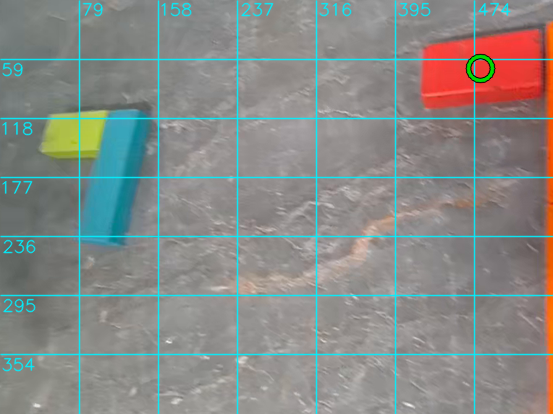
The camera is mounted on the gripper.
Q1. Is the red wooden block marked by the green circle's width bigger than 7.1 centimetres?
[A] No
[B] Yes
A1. A

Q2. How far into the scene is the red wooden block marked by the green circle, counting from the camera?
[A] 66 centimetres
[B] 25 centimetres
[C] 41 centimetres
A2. B

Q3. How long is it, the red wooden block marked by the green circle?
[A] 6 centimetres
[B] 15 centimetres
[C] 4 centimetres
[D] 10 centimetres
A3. A

